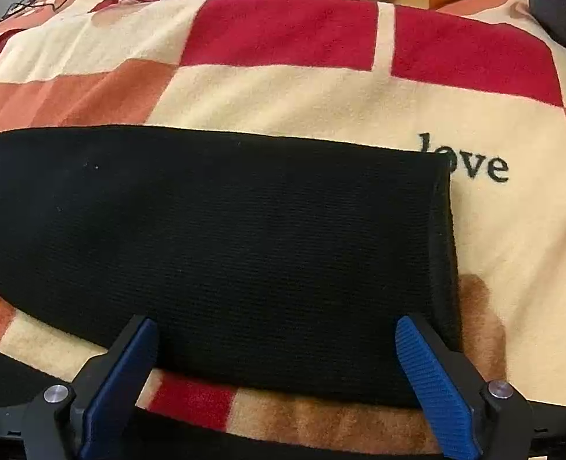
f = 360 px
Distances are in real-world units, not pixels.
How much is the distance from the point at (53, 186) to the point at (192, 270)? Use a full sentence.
The point at (53, 186) and the point at (192, 270) sit about 3.6in from each other.
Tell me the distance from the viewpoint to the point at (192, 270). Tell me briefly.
The point at (192, 270) appears at a camera distance of 4.9in.
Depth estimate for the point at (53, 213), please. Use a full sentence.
From the viewpoint of this photo, the point at (53, 213) is 5.5in away.
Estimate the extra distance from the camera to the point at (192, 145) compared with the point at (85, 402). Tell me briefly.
Depth-wise, the point at (192, 145) exceeds the point at (85, 402) by 3.7in.
